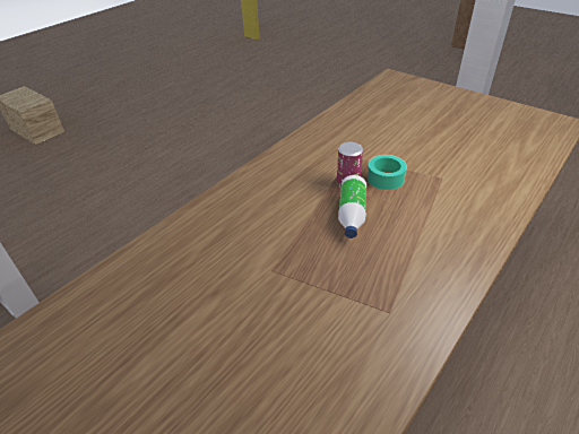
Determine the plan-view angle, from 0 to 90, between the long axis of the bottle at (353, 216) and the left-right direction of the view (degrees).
about 82 degrees

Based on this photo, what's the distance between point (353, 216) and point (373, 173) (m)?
about 0.209 m

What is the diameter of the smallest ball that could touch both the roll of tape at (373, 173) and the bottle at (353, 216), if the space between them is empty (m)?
about 0.049 m

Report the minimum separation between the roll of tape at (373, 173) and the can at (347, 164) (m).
about 0.026 m

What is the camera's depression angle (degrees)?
about 41 degrees

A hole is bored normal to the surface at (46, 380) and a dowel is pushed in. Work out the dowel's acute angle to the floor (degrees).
about 90 degrees

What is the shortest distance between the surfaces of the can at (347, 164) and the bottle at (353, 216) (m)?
about 0.016 m

